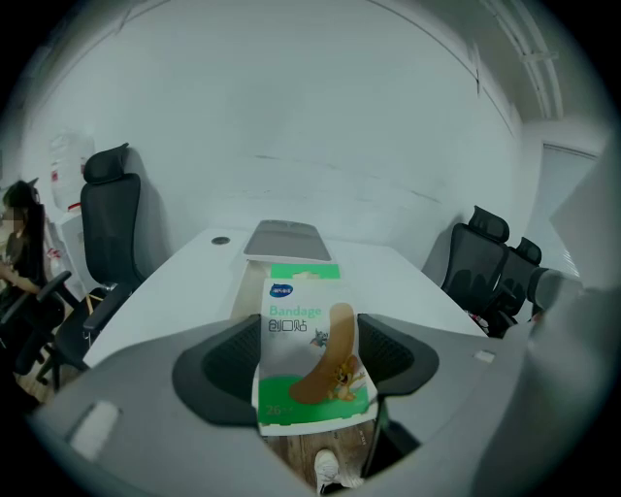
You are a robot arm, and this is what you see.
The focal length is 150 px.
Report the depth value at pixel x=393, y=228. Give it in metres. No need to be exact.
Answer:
Roughly 0.71 metres from the viewpoint.
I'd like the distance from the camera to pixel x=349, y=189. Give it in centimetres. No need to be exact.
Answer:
It's about 59 centimetres away.
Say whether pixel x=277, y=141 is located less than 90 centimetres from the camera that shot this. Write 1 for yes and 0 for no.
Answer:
1
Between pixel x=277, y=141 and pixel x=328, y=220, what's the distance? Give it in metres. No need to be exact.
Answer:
I'd say 0.38 metres.
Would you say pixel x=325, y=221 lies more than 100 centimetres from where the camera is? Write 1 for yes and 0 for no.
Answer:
0
